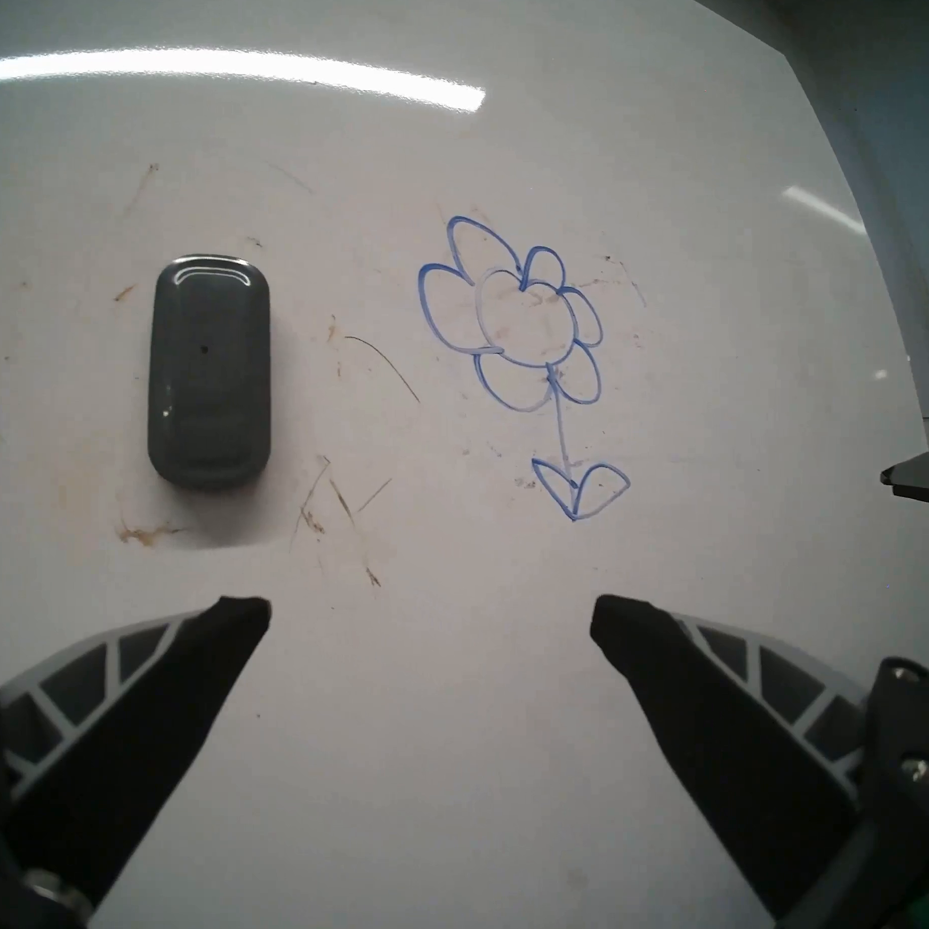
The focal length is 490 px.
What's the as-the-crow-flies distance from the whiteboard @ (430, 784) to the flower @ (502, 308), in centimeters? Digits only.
31.2
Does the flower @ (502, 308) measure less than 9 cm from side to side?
No.
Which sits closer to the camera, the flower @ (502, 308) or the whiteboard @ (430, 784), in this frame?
whiteboard
